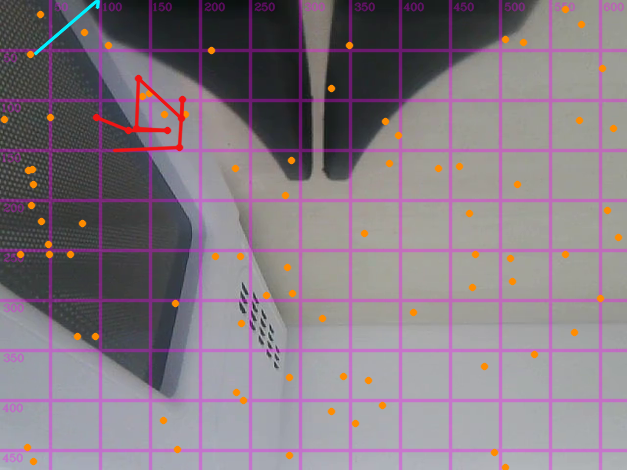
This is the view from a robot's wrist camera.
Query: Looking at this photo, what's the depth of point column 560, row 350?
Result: 23.9 inches
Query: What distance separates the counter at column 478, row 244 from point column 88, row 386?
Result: 15.6 inches
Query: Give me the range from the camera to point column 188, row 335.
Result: 12.9 inches
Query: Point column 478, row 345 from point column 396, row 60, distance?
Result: 24.0 inches
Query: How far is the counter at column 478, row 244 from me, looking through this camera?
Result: 19.5 inches
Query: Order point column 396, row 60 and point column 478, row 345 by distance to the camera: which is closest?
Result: Point column 396, row 60
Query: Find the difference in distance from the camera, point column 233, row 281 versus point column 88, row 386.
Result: 8.3 inches
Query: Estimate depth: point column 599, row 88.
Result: 12.9 inches
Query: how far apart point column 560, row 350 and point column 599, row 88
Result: 14.9 inches
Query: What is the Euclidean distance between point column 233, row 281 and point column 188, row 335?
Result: 4.0 inches
